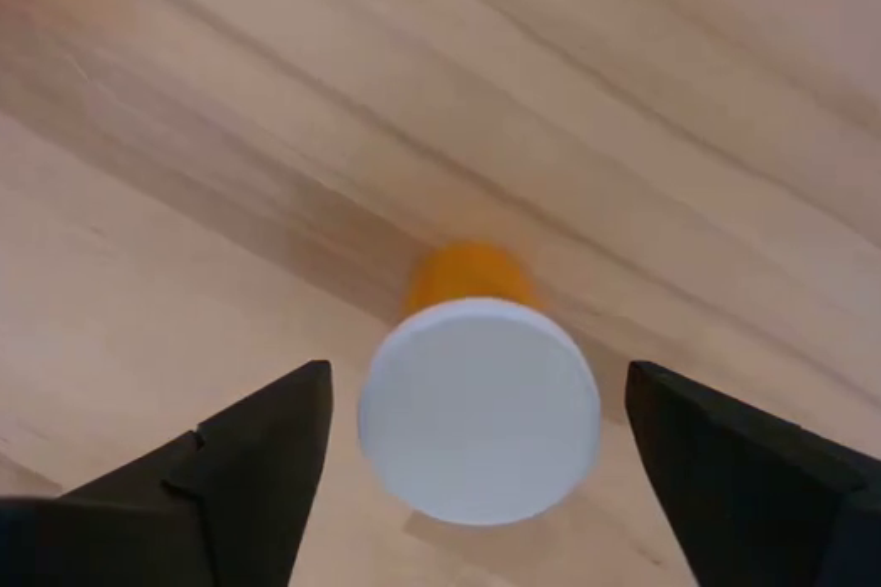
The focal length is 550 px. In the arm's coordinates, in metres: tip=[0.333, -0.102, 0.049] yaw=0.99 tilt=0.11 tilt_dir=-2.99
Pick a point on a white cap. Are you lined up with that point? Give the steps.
White cap: pixel (481, 396)
Going straight down, the gripper lands at: (488, 380)
Error right in the picture ≈ -0.002 m
Error up in the picture ≈ 0.003 m
Picture right, in the arm's axes = (cos(yaw), sin(yaw)) = (cos(0.99), sin(0.99)) = (0.549, 0.836)
Picture up, in the arm's axes = (-sin(yaw), cos(yaw)) = (-0.836, 0.549)
Move = error right × picture right + error up × picture up = -0.002 × (0.549, 0.836) + 0.003 × (-0.836, 0.549) = (-0.004, 0.000) m
Goal = tip + move = (0.333, -0.102) + (-0.004, 0.000) = (0.329, -0.102) m
Distance to move = √((-0.004)² + 0.000²) = 0.004 m
Lined up (within 0.02 m)? 0.004 < 0.02, so yes
